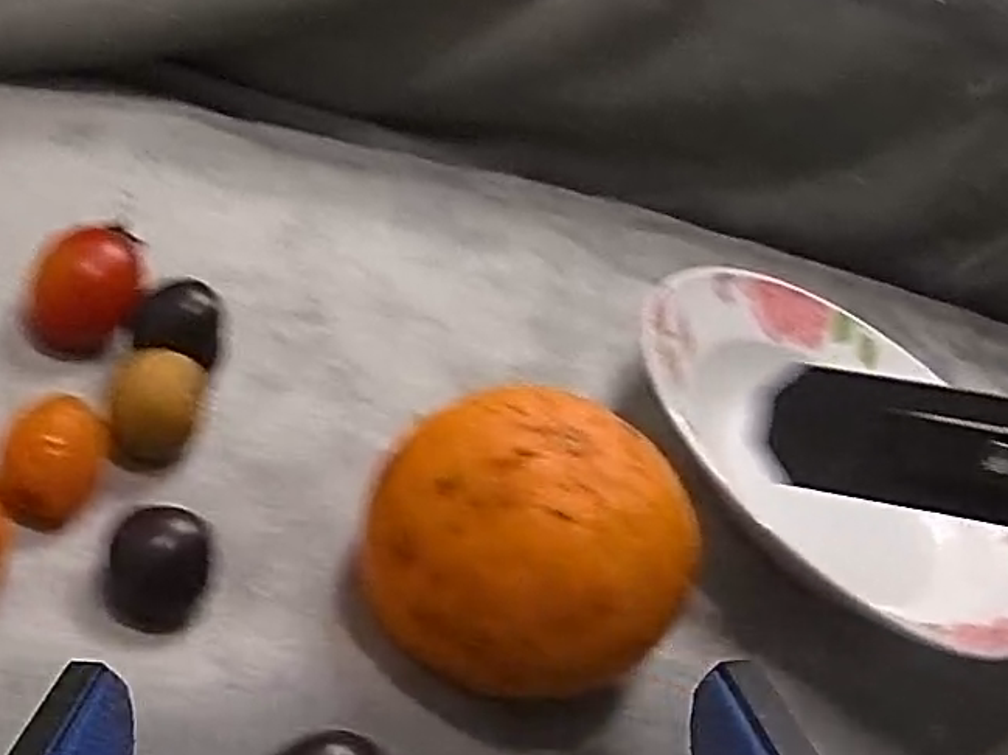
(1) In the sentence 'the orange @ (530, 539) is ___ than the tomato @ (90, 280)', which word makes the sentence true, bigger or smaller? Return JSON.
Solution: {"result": "bigger"}
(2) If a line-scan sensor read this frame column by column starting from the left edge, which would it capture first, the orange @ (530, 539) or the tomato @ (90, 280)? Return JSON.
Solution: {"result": "the tomato"}
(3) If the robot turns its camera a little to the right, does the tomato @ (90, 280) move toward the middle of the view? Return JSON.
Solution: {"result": "no"}
